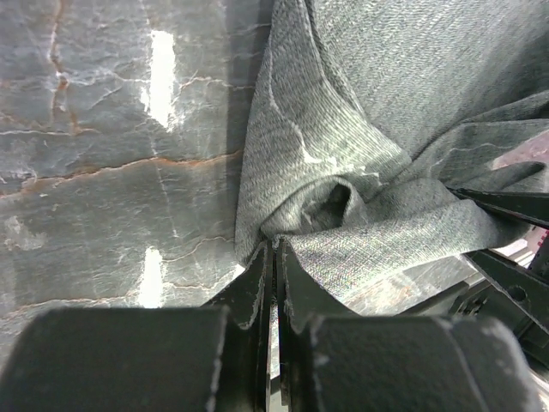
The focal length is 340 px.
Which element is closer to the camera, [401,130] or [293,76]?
[293,76]

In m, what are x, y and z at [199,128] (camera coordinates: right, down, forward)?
(-0.028, -0.028, 0.117)

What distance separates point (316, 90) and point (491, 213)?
0.15 metres

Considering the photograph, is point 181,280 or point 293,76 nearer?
point 293,76

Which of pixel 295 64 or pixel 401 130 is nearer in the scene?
pixel 295 64

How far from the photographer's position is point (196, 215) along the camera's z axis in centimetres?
13.6

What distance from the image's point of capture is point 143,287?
13.9 cm

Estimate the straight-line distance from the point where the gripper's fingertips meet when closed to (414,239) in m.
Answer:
0.07

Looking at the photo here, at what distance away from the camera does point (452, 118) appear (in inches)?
8.19

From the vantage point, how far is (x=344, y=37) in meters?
0.13

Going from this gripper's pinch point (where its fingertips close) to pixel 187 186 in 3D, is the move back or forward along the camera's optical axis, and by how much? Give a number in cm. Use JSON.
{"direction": "back", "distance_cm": 2.3}

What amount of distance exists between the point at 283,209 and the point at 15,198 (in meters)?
0.09

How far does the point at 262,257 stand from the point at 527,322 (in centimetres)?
51.3

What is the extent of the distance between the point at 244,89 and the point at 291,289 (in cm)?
7.2

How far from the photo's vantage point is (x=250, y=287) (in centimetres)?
9.3

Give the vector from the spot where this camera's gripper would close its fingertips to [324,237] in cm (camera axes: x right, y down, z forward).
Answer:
(2.2, -0.5, 0.4)

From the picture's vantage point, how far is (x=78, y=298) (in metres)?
0.12

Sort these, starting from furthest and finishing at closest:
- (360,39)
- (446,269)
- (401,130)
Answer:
(446,269) > (401,130) > (360,39)

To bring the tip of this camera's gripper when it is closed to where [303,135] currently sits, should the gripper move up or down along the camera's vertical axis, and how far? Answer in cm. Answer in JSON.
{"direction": "up", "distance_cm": 4.7}

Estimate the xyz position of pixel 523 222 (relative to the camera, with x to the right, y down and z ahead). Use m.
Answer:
(0.148, 0.009, 0.201)

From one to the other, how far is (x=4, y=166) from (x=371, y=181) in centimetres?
15.2

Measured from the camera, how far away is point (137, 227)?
123mm

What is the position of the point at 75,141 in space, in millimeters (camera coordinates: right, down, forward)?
(-59, -19, 97)

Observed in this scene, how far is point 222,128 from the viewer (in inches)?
4.82

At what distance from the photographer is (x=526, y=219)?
0.18m

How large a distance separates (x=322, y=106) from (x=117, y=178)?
0.252ft

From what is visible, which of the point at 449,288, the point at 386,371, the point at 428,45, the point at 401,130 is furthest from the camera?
the point at 449,288
